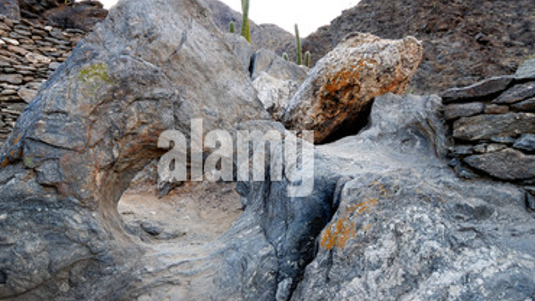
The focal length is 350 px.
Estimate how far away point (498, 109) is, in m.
3.443
